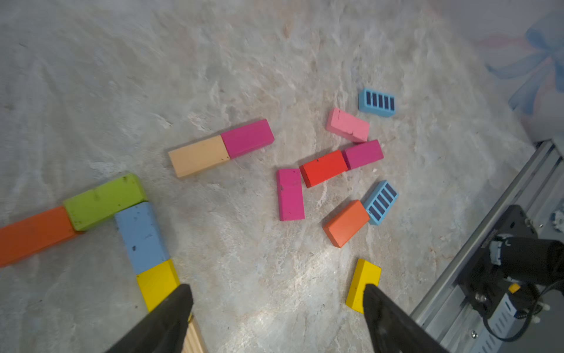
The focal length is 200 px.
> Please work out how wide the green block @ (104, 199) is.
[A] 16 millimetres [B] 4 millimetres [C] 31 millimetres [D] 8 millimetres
C
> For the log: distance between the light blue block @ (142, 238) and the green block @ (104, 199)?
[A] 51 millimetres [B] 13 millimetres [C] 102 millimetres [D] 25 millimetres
A
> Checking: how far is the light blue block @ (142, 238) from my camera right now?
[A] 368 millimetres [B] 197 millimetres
B
